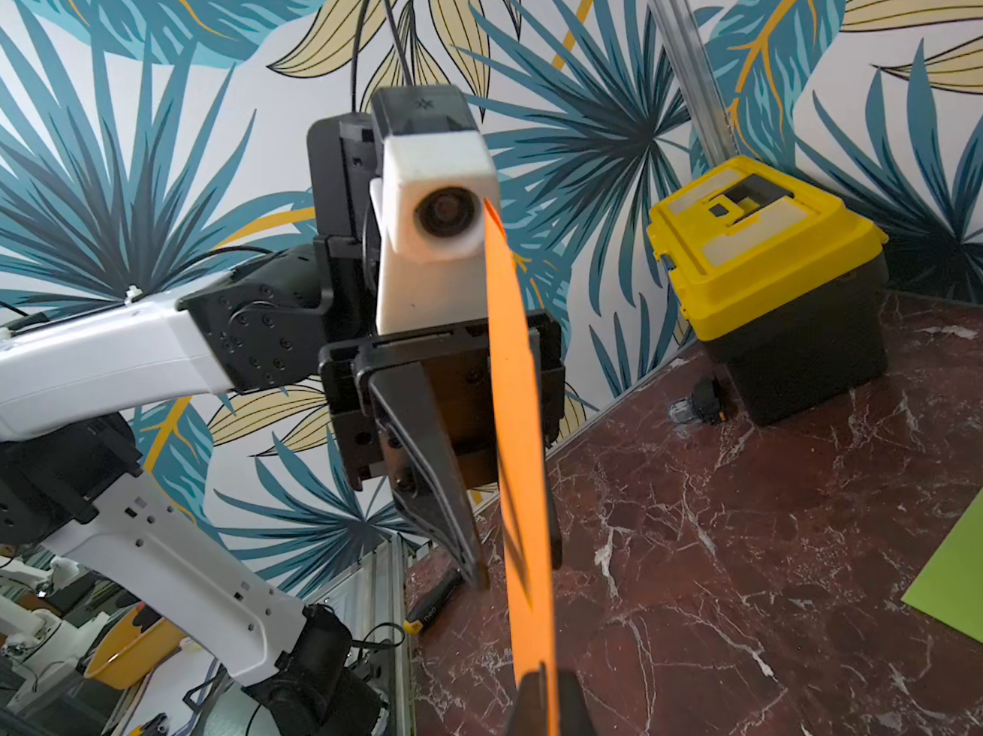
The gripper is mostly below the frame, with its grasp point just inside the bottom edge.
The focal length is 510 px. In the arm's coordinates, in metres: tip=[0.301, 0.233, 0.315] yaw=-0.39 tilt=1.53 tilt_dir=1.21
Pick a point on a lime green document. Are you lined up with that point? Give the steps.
Lime green document: at (955, 588)
Where the gripper would land if it went straight down: below the image
Offset right in the image ~ 0.165 m
Offset up in the image ~ 0.193 m
Image right, in the arm's axes = (cos(yaw), sin(yaw)) = (cos(-0.39), sin(-0.39)) = (0.925, -0.380)
Image up, in the arm's axes = (-sin(yaw), cos(yaw)) = (0.380, 0.925)
Move = offset right * image right + offset up * image up = 0.165 * (0.925, -0.380) + 0.193 * (0.380, 0.925) = (0.226, 0.116) m
New position = tip + move = (0.301, 0.233) + (0.226, 0.116) = (0.527, 0.349) m
Distance to move = sqrt(0.226**2 + 0.116**2) = 0.254 m
Lined up (within 0.02 m)? 0.254 >= 0.02, so no
